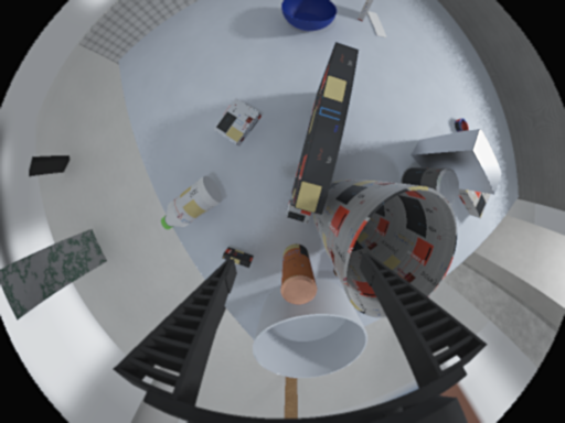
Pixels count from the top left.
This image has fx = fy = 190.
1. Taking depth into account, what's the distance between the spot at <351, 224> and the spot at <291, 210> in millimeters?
roughly 160 mm
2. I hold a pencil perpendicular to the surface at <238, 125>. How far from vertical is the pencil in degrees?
roughly 0°
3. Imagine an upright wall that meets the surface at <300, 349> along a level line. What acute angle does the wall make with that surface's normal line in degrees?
roughly 87°
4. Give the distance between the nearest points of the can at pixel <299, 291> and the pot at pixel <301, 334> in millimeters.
roughly 30 mm
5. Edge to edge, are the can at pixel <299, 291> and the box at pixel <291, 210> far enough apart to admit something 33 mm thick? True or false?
true
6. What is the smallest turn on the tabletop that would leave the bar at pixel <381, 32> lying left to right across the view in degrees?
roughly 86°
